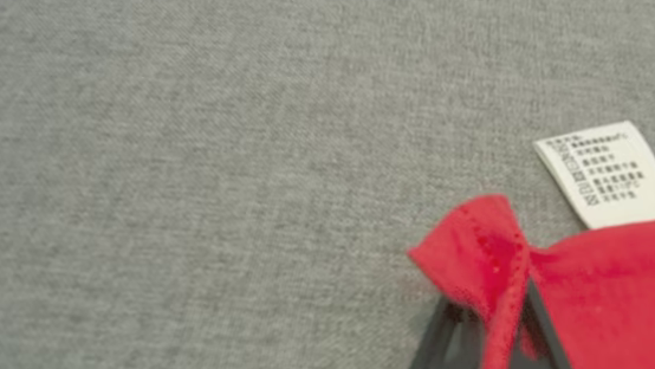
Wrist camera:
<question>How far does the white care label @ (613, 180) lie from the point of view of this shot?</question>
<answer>11.7 centimeters</answer>
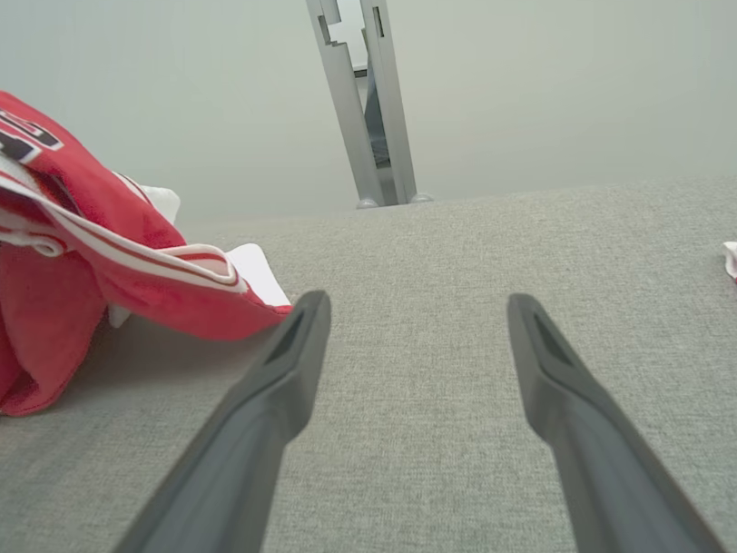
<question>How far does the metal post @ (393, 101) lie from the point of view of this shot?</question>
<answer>61.8 centimeters</answer>
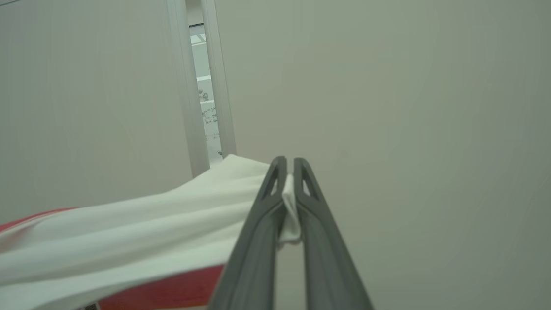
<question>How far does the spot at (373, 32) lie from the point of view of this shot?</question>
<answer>51.4 centimeters</answer>
